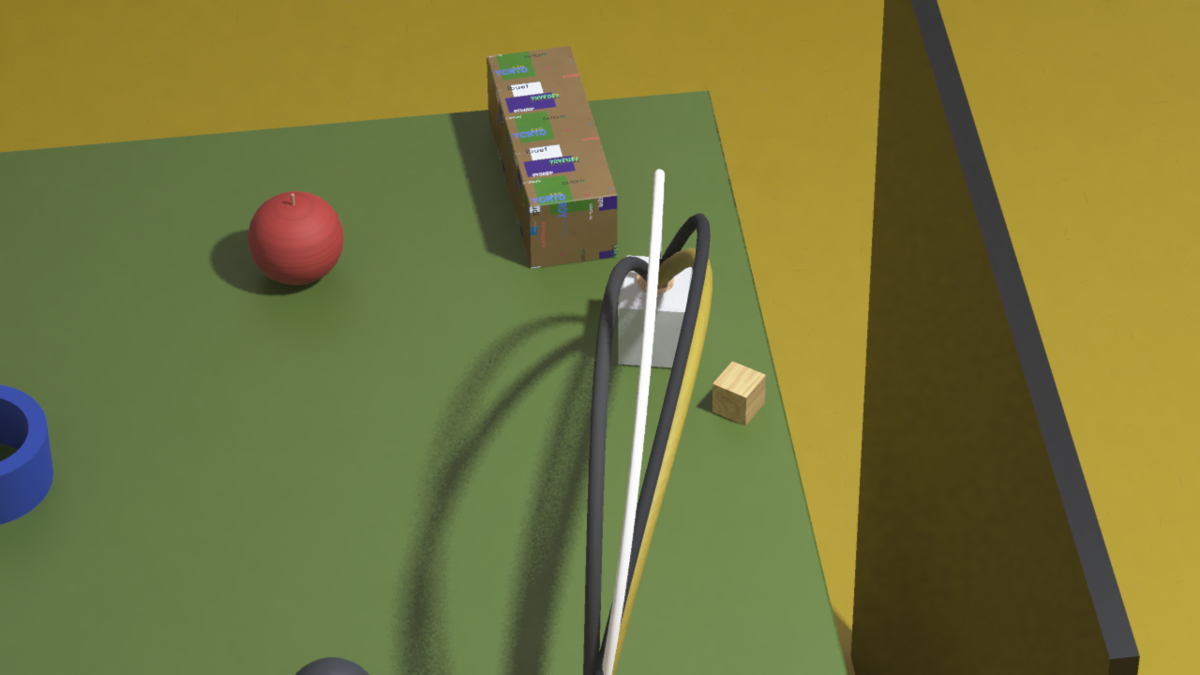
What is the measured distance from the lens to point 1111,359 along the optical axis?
4.186 m

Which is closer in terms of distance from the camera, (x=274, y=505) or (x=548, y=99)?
(x=274, y=505)

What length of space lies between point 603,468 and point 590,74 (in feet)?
5.984

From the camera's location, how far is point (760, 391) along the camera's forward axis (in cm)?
309.4

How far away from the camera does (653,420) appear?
3.097 meters

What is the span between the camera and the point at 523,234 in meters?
3.241

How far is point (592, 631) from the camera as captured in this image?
8.995ft

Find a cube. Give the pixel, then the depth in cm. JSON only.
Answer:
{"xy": [739, 393], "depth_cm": 307.6}

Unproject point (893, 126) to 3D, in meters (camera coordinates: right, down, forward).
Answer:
(0.240, -0.172, 3.370)

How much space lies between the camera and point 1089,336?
421.2 cm

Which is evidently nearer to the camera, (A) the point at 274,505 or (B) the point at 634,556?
(B) the point at 634,556

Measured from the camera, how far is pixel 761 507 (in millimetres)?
3028

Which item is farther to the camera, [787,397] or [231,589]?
[787,397]

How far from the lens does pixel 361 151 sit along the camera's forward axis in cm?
333.0

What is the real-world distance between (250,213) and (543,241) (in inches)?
9.59

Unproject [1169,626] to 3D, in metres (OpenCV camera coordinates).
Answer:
(0.539, 0.274, 3.912)

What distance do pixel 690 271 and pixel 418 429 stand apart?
9.43 inches

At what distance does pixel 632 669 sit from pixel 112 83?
178.1 centimetres
